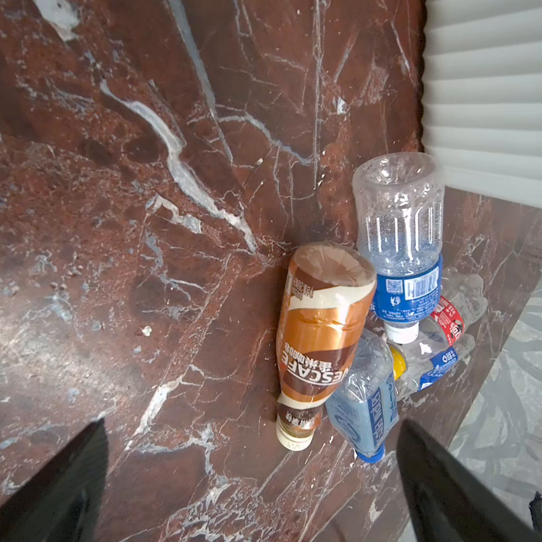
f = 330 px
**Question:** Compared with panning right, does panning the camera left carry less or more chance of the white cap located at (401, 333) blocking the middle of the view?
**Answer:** Less.

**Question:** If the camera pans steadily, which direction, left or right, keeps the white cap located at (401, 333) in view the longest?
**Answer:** Right.

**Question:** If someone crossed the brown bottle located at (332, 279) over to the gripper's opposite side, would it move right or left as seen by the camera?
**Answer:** Left.

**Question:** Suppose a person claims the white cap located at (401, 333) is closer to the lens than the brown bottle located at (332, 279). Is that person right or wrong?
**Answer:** Wrong.

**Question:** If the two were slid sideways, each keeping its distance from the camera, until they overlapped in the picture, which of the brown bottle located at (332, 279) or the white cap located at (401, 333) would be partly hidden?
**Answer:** The white cap.

